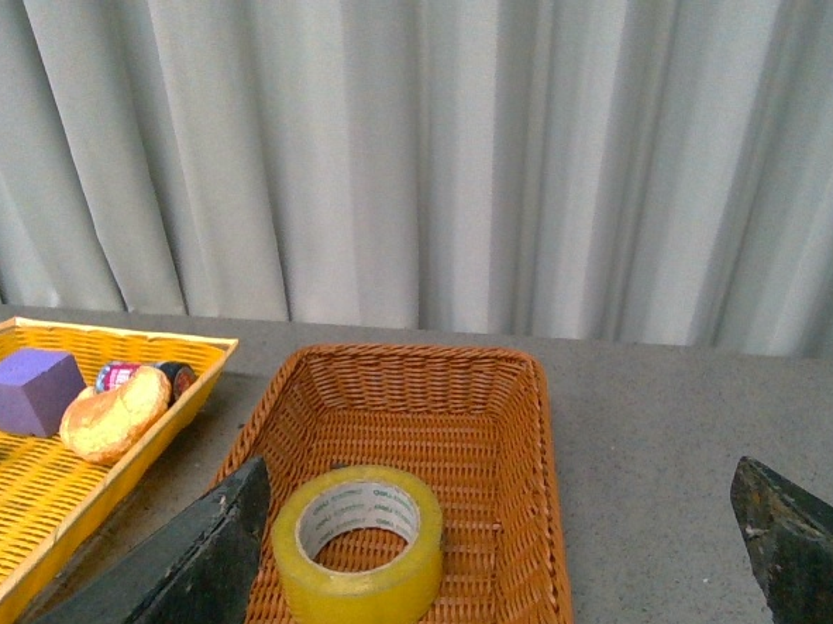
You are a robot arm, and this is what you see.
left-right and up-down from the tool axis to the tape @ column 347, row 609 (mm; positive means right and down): [-65, 227]
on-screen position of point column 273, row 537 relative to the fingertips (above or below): below
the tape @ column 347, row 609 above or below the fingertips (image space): below
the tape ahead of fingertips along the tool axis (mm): 129
